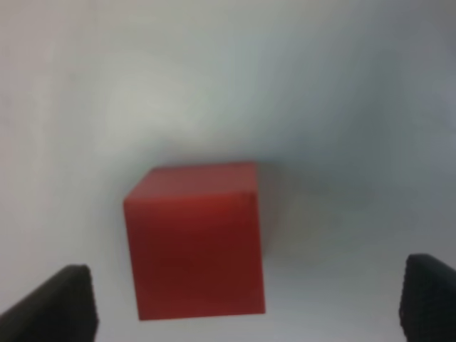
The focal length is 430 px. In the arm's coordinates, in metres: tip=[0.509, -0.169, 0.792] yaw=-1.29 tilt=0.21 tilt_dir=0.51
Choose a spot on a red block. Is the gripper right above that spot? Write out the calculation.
Red block: pixel (192, 215)
Where the gripper would land: (243, 267)
Gap right in the picture: about -0.015 m
Gap up in the picture: about 0.016 m
Picture right, in the arm's axes = (cos(yaw), sin(yaw)) = (cos(-1.29), sin(-1.29)) = (0.277, -0.961)
Picture up, in the arm's axes = (-sin(yaw), cos(yaw)) = (0.961, 0.277)
Move = gap right * picture right + gap up * picture up = -0.015 * (0.277, -0.961) + 0.016 * (0.961, 0.277) = (0.011, 0.019) m
Goal = tip + move = (0.509, -0.169) + (0.011, 0.019) = (0.520, -0.150) m
Length of the move = sqrt(0.011^2 + 0.019^2) = 0.022 m
Lined up (within 0.02 m)? 0.022 >= 0.02, so no
